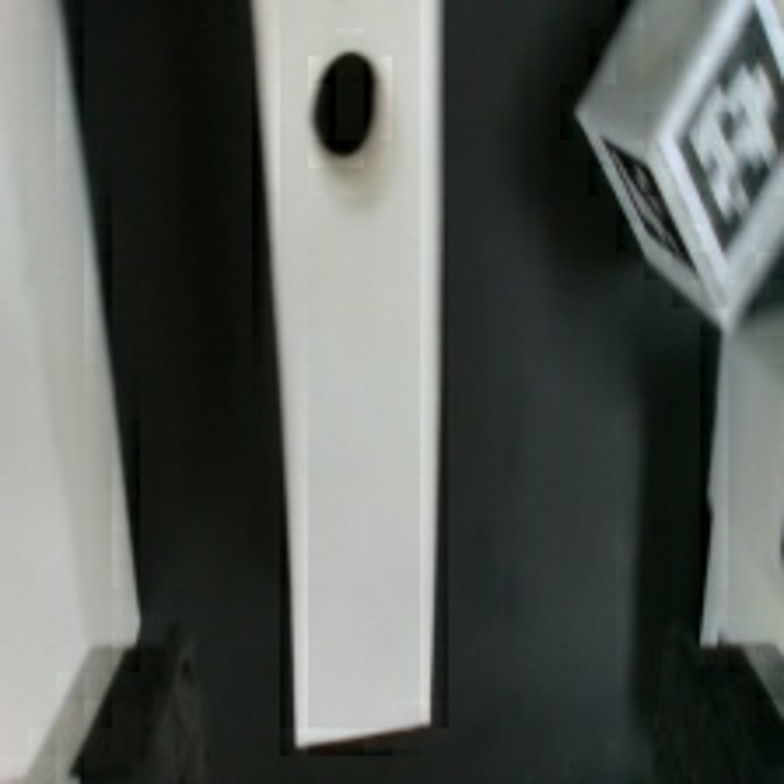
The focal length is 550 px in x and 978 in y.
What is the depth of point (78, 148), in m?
0.12
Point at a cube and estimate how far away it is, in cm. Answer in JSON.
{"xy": [684, 110], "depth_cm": 10.7}
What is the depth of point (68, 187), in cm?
11.1
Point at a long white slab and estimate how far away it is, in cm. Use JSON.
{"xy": [355, 239], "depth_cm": 10.0}
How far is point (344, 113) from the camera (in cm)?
12.4
